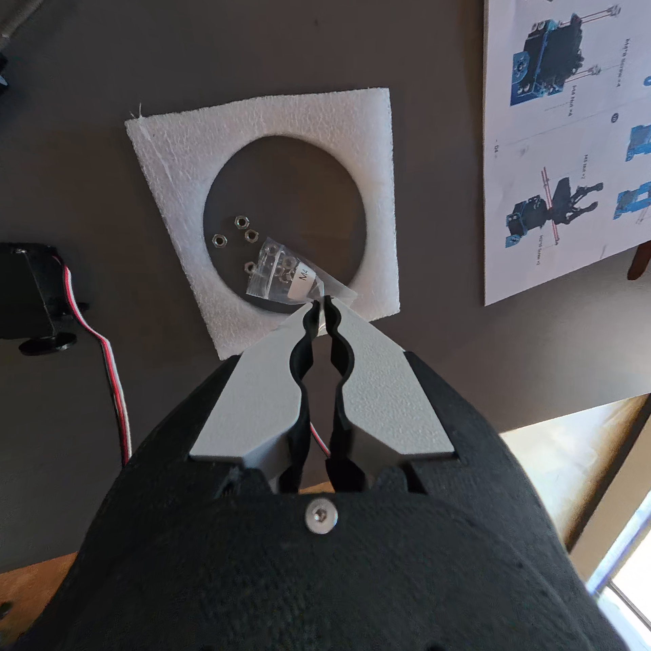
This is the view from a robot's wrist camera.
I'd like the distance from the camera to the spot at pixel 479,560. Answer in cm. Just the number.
4.5
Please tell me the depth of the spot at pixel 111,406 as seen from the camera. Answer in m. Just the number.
0.170
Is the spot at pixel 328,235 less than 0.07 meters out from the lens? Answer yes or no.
No.
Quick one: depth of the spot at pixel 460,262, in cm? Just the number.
19.0
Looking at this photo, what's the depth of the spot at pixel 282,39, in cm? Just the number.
12.0
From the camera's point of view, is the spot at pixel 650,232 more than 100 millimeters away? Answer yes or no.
Yes.
